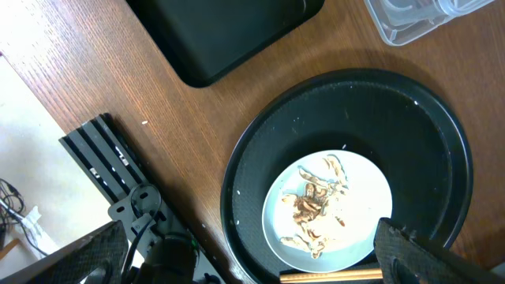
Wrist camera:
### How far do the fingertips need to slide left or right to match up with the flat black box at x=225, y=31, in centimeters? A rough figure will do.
left 3

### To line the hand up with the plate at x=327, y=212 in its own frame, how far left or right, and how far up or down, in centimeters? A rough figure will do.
right 11 and down 18

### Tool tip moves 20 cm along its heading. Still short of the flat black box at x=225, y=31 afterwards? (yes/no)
Yes

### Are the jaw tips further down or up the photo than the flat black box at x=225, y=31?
Down

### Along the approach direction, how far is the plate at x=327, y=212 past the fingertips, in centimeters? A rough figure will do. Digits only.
22

